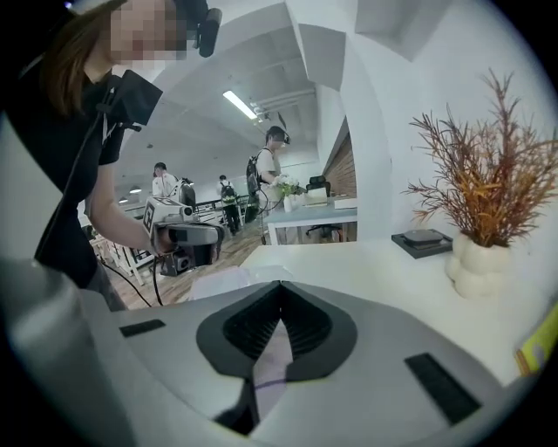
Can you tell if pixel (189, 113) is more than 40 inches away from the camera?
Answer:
yes
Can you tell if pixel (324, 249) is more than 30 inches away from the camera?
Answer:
no
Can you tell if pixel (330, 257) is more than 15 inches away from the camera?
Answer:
no
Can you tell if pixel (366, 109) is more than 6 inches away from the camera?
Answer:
yes
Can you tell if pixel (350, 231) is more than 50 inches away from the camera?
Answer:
yes
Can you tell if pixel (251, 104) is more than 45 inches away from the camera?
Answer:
yes
